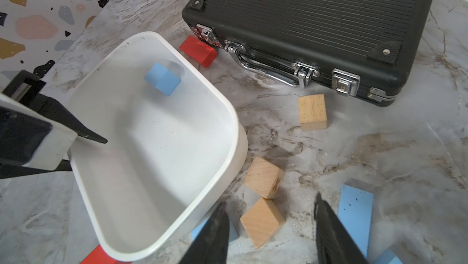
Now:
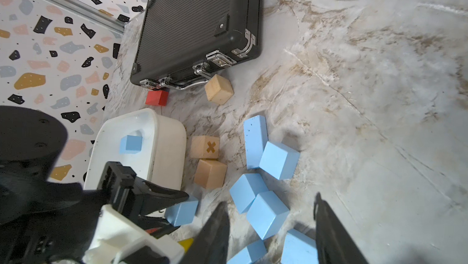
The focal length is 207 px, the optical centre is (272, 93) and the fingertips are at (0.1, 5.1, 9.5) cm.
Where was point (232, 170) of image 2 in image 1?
[293, 232]
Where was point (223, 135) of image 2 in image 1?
[292, 172]
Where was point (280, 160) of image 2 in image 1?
out of view
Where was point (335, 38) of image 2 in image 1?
out of view
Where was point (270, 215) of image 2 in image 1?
out of view
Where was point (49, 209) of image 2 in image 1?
out of view
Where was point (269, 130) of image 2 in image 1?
[373, 218]
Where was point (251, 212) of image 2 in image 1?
out of view
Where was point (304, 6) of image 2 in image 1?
out of view
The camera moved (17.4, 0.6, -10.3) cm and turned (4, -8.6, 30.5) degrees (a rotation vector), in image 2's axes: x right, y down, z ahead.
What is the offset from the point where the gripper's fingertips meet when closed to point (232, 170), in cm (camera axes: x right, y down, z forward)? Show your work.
Match in image 1: (293, 232)
Lens distortion: small
Without the rotation = (293, 232) rotated by (-4, 8.6, -30.5) degrees = (406, 220)
Parallax in x = 406 - 232 = 174 px
Pixels from centre = 406 - 272 = 134 px
Depth = (focal length * move right - pixels from centre * move ahead) / parallax = (207 * 17.4 - 134 * (-10.3)) / 174 = (3601.8 - (-1380.2)) / 174 = 4982 / 174 = 28.6 cm
Right of the camera ~ -5.5 cm
Down from the camera ~ 9.8 cm
From the fingertips = (right, down, depth) - fingertips = (-5.5, 9.8, 28.6) - (0.1, 5.1, 9.5) = (-5.6, 4.7, 19.1) cm
If I closed now, would that point be between the fingertips? no
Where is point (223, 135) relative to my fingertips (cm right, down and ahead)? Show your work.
Match in image 1: (292, 172)
Lens distortion: small
Without the rotation = (292, 172) rotated by (-4, 8.6, -30.5) degrees = (368, 161)
Parallax in x = 368 - 223 = 145 px
Pixels from centre = 368 - 272 = 96 px
Depth = (focal length * move right - pixels from centre * move ahead) / parallax = (207 * 17.4 - 96 * (-10.3)) / 145 = (3601.8 - (-988.8)) / 145 = 4590.6 / 145 = 31.7 cm
Right of the camera ~ -7.5 cm
Down from the camera ~ 5.9 cm
From the fingertips = (right, down, depth) - fingertips = (-7.5, 5.9, 31.7) - (0.1, 5.1, 9.5) = (-7.6, 0.8, 22.2) cm
If I closed now, would that point be between the fingertips? no
